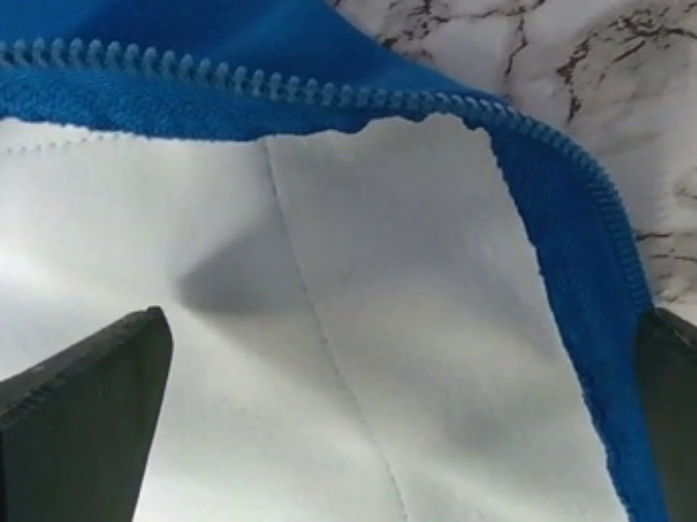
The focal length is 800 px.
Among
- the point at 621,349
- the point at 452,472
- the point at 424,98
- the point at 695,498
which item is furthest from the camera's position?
the point at 452,472

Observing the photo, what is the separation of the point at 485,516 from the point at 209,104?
120mm

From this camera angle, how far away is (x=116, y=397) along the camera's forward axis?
0.131 meters

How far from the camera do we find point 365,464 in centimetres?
19.5

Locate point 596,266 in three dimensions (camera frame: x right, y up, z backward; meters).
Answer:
(0.049, -0.001, -0.152)

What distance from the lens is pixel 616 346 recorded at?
161 millimetres

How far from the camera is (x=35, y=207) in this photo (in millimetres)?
177

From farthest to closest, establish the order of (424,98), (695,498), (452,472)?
(452,472)
(424,98)
(695,498)

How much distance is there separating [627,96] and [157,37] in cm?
8.5

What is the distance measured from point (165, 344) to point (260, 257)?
31mm

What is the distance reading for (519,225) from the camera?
0.155 meters

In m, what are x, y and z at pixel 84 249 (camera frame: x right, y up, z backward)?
(-0.057, 0.003, -0.180)

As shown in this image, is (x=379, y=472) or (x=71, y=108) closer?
(x=71, y=108)

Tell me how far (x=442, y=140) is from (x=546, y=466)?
84 millimetres

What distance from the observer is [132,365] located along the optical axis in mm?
138

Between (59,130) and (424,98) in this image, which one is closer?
(424,98)

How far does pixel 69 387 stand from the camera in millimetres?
115

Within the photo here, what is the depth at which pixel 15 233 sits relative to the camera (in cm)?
18.0

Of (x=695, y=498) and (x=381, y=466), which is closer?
(x=695, y=498)

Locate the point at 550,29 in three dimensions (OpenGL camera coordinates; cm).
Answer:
(3.5, 4.1, -13.5)

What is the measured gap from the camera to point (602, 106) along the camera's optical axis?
14.0 cm

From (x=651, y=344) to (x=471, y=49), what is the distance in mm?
62
